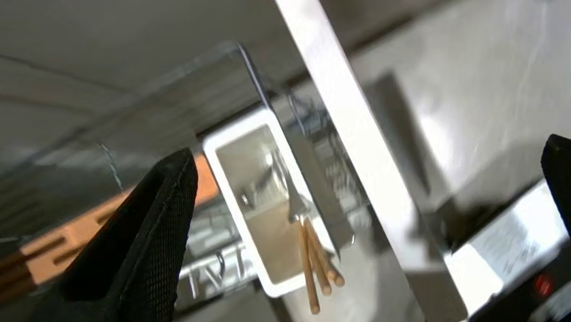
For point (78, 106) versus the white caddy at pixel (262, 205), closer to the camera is the white caddy at pixel (262, 205).
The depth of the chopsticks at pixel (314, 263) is 405 mm.
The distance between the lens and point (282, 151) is 417 mm.
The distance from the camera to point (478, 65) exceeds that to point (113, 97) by 226 mm.
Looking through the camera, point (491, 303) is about 642 mm away.
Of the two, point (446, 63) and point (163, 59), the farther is point (446, 63).
